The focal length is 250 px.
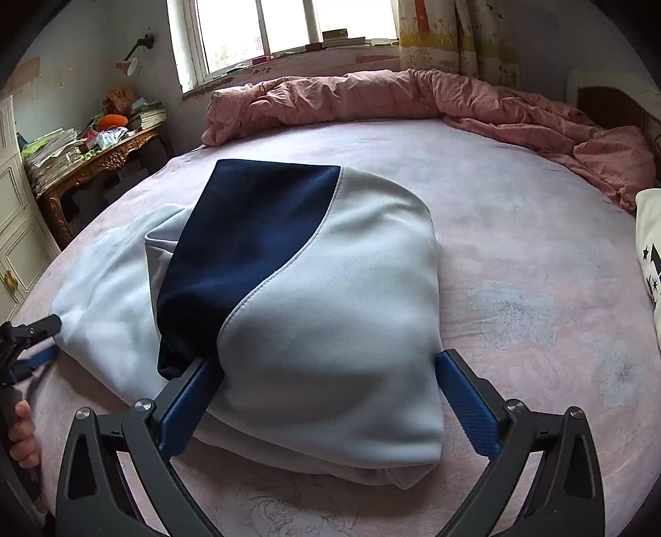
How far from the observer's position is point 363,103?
0.75 m

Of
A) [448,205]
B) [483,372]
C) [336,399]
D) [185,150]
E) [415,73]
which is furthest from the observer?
[185,150]

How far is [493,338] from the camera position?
0.461ft

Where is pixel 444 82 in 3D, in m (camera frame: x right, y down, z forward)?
(0.401, -0.687, 0.623)

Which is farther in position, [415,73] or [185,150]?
[185,150]

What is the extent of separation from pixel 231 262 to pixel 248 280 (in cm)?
1.8

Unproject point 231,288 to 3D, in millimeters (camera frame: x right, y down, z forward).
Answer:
(-39, 4, 96)

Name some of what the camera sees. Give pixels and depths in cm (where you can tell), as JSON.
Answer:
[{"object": "window", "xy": [269, 29]}, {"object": "pink bed sheet", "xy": [516, 206], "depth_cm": 27.2}, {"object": "cluttered carved side table", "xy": [95, 161]}, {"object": "crumpled pink quilt", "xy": [372, 98], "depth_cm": 73.9}]

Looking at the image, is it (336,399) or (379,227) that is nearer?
(336,399)

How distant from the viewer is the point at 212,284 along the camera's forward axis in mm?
97

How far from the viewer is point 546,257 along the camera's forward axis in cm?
19.0

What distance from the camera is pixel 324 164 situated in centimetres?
44.0

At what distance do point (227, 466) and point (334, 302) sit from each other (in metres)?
0.11

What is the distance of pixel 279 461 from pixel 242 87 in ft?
3.70

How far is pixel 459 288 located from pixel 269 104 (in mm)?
935

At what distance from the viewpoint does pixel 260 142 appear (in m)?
0.71

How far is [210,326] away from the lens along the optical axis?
9.1cm

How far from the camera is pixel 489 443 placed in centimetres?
5.5
